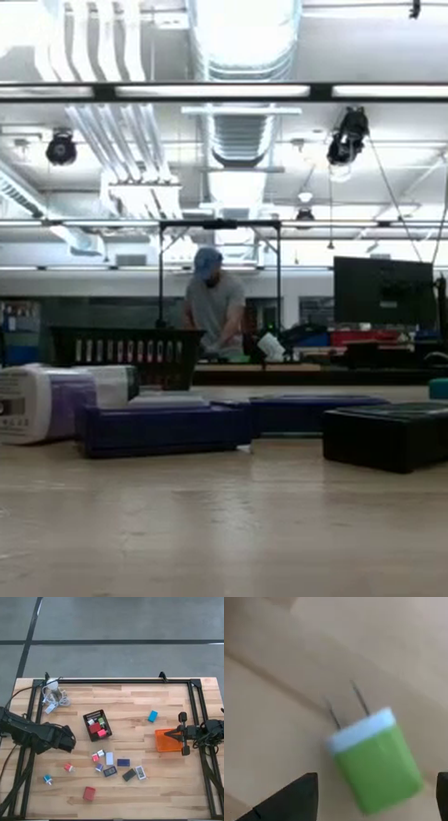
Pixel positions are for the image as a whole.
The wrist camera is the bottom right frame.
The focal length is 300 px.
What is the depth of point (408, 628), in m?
0.138
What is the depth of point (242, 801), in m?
0.140
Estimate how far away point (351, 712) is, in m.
0.139
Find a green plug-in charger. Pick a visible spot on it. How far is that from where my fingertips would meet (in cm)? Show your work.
Where the fingertips would meet: at (379, 783), depth ~ 11.0 cm
Green plug-in charger: at (376, 767), depth ~ 10.9 cm
Ahead = object depth - fingertip depth = 10.9 - 11.0 = -0.1 cm
Right of the fingertips ~ -0.1 cm
Down from the fingertips ~ -0.6 cm
Total distance = sqrt(ahead**2 + right**2 + down**2) = sqrt((-0.1)**2 + (-0.1)**2 + (-0.6)**2) = 0.6 cm
